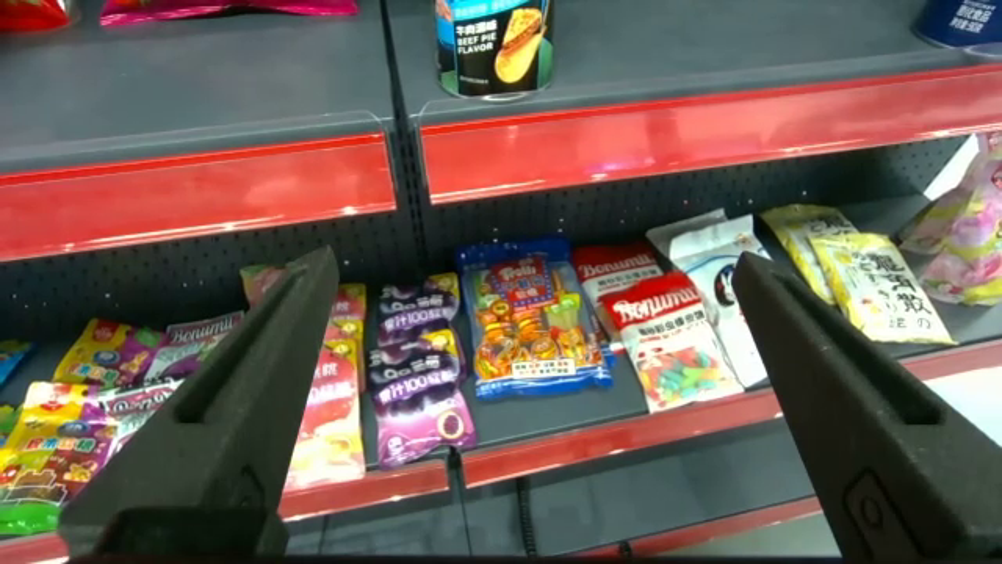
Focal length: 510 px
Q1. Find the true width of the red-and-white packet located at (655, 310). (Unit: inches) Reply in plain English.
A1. Edge to edge, the red-and-white packet located at (655, 310) spans 4.4 in.

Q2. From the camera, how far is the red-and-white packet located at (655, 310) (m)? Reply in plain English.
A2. In camera coordinates, the red-and-white packet located at (655, 310) has a depth of 0.648 m.

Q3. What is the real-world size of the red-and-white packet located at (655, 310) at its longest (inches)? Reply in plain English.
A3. The real-world length of the red-and-white packet located at (655, 310) comes to approximately 6.5 in.

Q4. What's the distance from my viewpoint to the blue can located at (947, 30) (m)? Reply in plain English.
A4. Looking through the camera, the blue can located at (947, 30) is about 0.313 m away.

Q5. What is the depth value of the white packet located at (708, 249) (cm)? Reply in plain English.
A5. In this image, the depth of the white packet located at (708, 249) is roughly 70.3 cm.

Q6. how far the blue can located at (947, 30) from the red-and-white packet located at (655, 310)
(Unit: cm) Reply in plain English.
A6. Taking depth into account, the blue can located at (947, 30) and the red-and-white packet located at (655, 310) are 39.1 cm apart.

